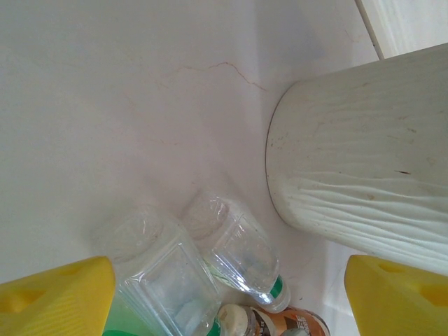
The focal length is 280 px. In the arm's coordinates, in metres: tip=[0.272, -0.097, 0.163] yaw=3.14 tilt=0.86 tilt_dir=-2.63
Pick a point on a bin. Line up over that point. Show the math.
Bin: pixel (364, 182)
Going straight down, the gripper lands at: (84, 208)
Offset right in the picture ≈ 0.195 m
Offset up in the picture ≈ 0.008 m
Picture right, in the arm's axes = (cos(yaw), sin(yaw)) = (cos(3.14), sin(3.14)) = (-1.000, 0.002)
Picture up, in the arm's axes = (-sin(yaw), cos(yaw)) = (-0.002, -1.000)
Move = offset right * picture right + offset up * picture up = 0.195 * (-1.000, 0.002) + 0.008 * (-0.002, -1.000) = (-0.195, -0.008) m
Target = tip + move = (0.272, -0.097) + (-0.195, -0.008) = (0.077, -0.105) m
Distance to move = sqrt((-0.195)^2 + (-0.008)^2) = 0.195 m
Already lined up (within 0.02 m)? 0.195 >= 0.02, so no
